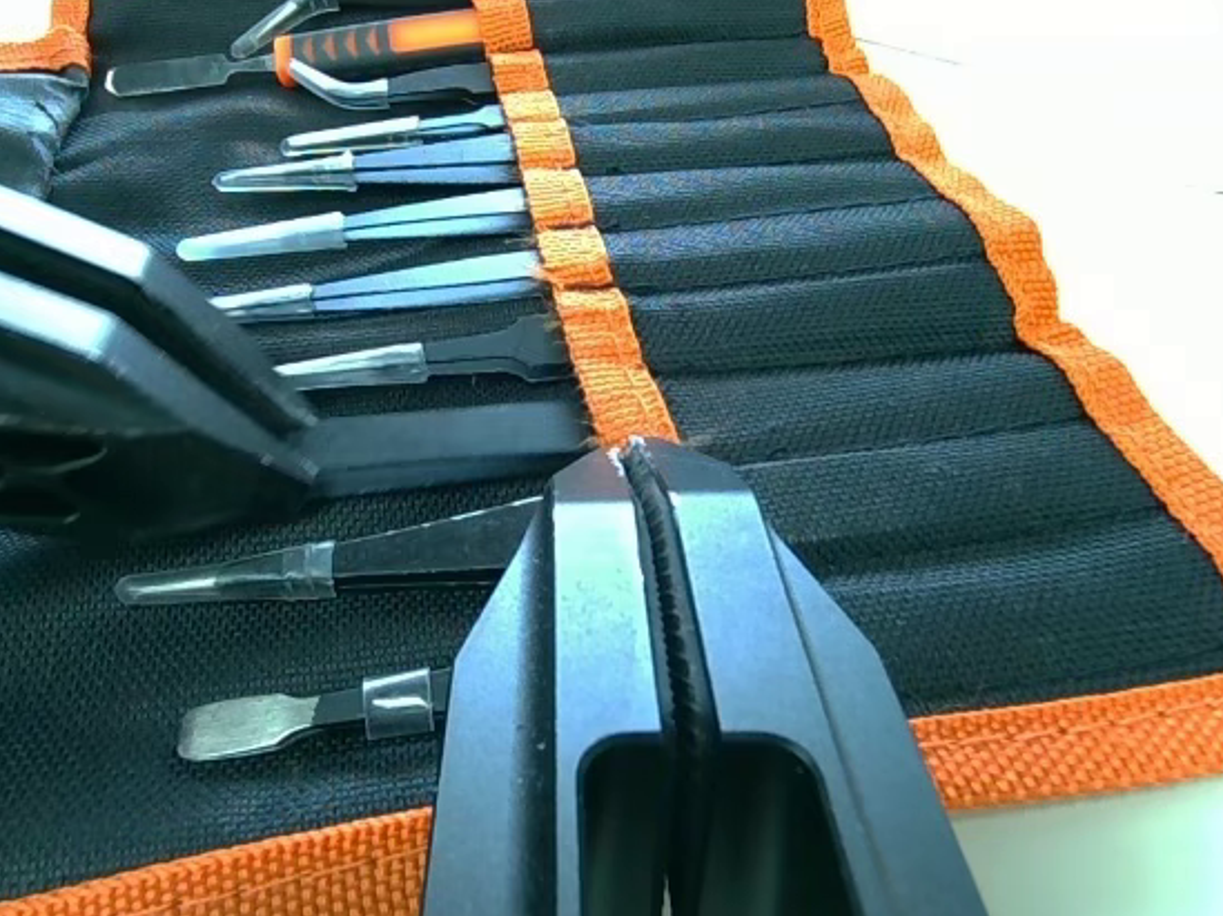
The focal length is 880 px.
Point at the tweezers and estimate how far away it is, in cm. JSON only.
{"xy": [466, 161], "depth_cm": 15.1}
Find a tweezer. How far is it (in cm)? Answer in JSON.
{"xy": [495, 210], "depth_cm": 14.1}
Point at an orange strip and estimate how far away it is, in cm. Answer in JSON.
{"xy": [1159, 734], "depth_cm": 8.8}
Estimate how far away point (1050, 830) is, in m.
0.084
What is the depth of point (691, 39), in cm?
17.9
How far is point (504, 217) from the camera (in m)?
0.140
